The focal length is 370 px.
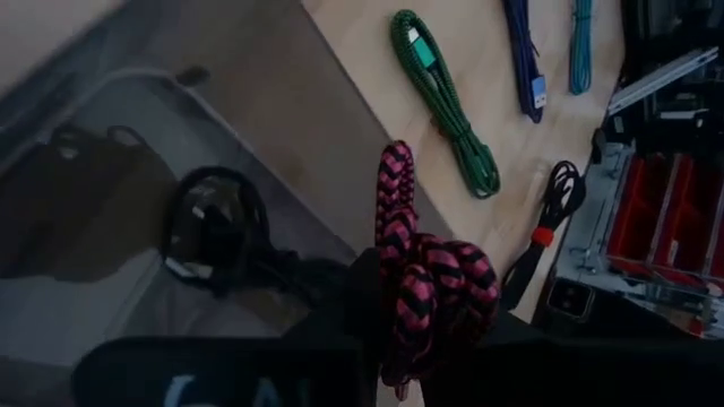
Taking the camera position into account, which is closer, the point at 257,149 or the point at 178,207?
the point at 178,207

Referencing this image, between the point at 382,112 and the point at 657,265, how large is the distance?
3.759 meters

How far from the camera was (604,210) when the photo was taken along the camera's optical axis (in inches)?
137.21

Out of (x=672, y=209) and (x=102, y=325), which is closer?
(x=102, y=325)

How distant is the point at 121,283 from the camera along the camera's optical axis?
0.467 ft

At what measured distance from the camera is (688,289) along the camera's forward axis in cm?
290.3

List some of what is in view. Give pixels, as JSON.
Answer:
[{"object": "black cable", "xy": [215, 232]}, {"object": "magenta cable", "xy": [421, 277]}]

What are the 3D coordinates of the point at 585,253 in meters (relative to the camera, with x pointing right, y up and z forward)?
(2.129, -0.451, 3.506)

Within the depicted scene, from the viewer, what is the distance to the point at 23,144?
117 millimetres

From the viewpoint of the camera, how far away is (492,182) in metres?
0.307

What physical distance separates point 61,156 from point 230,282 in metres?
0.083

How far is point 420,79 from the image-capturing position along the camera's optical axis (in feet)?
0.772

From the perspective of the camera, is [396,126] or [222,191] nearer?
[222,191]

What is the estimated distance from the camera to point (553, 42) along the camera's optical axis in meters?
0.389

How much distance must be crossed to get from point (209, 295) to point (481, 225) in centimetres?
24.8

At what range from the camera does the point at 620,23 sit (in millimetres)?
546

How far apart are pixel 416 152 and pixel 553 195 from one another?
0.832 feet

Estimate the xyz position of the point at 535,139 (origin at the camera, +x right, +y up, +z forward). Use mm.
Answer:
(185, 73, 394)
